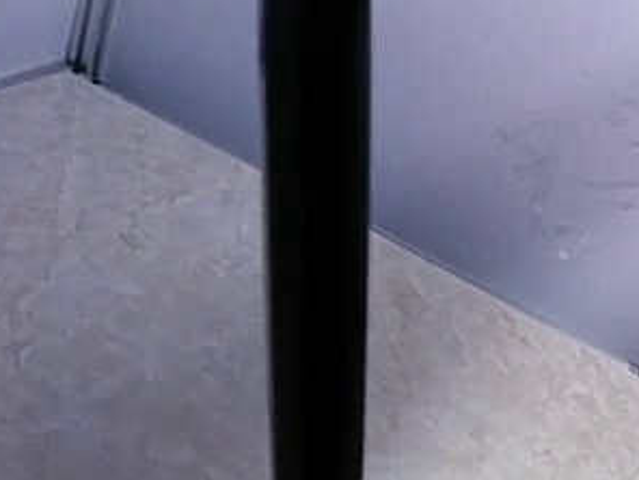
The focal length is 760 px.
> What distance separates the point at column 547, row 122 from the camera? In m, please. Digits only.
0.627
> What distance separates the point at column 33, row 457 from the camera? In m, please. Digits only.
0.348
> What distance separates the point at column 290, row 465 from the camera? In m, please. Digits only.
0.069
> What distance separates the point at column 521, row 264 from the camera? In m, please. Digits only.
0.681
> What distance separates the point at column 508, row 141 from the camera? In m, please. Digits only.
0.647
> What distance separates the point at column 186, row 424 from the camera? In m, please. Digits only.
0.399
